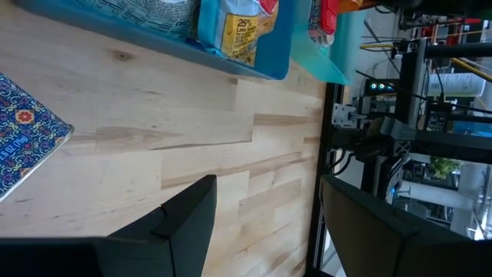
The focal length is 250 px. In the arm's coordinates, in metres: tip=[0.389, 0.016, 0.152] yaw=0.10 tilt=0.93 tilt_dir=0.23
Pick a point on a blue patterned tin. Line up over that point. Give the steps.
Blue patterned tin: at (22, 135)
Spot straight below the gripper: (102, 135)
Gap right in the picture: about -0.057 m
Gap up in the picture: about 0.017 m
Picture right, in the arm's axes = (cos(yaw), sin(yaw)) = (cos(0.10), sin(0.10)) = (0.995, 0.100)
Picture up, in the arm's axes = (-sin(yaw), cos(yaw)) = (-0.100, 0.995)
Move = gap right * picture right + gap up * picture up = -0.057 * (0.995, 0.100) + 0.017 * (-0.100, 0.995) = (-0.058, 0.011) m
Goal = tip + move = (0.389, 0.016) + (-0.058, 0.011) = (0.331, 0.027) m
Length of the move = sqrt((-0.058)^2 + 0.011^2) = 0.059 m
Lined up before the move (within 0.02 m)? 0.059 >= 0.02, so no
